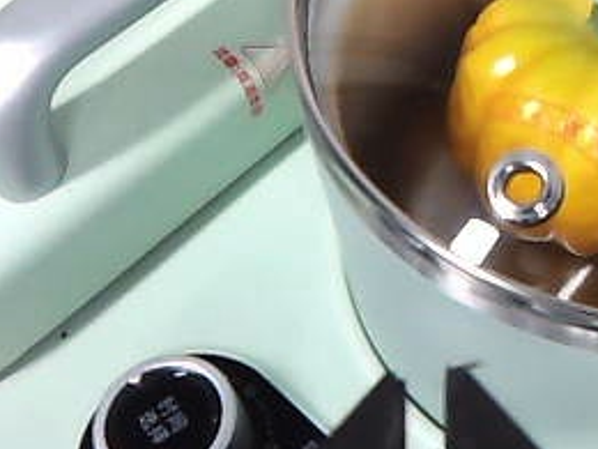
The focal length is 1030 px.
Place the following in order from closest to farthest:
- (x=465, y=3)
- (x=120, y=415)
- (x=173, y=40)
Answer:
(x=120, y=415) → (x=465, y=3) → (x=173, y=40)

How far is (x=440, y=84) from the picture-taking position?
271 millimetres

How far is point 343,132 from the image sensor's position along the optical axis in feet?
0.724

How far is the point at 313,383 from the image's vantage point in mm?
266

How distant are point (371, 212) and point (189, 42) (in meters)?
0.114

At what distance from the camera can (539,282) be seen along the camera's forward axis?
0.269 meters

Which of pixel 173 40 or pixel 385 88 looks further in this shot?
pixel 173 40

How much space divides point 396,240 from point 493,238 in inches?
3.51

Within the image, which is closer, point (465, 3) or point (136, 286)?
point (465, 3)

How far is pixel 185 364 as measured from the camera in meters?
0.251

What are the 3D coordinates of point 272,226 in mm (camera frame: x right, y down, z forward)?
(-7, 1, 293)

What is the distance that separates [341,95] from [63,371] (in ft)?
0.354

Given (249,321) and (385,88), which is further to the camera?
(249,321)

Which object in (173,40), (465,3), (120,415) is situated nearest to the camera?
(120,415)

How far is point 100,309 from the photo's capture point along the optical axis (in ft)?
0.940

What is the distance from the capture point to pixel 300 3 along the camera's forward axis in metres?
0.214

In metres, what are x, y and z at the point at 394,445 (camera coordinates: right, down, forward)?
(0.010, 0.022, 0.104)

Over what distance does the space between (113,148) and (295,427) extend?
84mm

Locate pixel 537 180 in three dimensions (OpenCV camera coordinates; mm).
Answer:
(48, -9, 207)

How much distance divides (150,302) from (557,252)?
11.0 cm

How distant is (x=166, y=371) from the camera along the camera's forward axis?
0.251m

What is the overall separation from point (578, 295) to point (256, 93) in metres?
0.103

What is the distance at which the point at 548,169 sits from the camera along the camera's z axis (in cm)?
20.1
